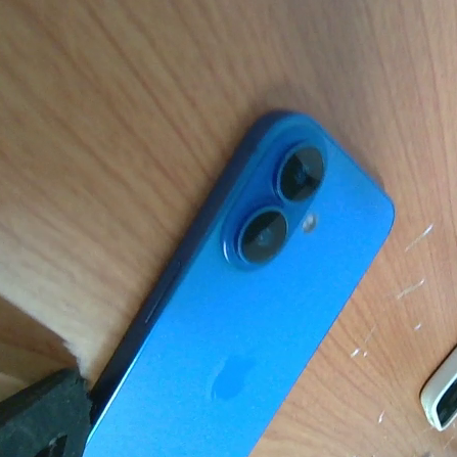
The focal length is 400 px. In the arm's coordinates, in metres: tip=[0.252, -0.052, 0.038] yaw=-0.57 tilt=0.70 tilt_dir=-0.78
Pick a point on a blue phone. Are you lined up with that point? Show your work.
Blue phone: pixel (291, 225)
Where the gripper would land if lowered vertically: (221, 337)
Offset right in the image ≈ 0.024 m
Offset up in the image ≈ 0.028 m
Image right, in the arm's axes = (cos(yaw), sin(yaw)) = (cos(-0.57), sin(-0.57)) = (0.842, -0.540)
Image up, in the arm's axes = (-sin(yaw), cos(yaw)) = (0.540, 0.842)
Move = offset right × image right + offset up × image up = 0.024 × (0.842, -0.540) + 0.028 × (0.540, 0.842) = (0.035, 0.011) m
Goal = tip + move = (0.252, -0.052) + (0.035, 0.011) = (0.287, -0.041) m
Distance to move = √(0.035² + 0.011²) = 0.037 m
Lined up (within 0.02 m)? 0.037 ≥ 0.02, so no
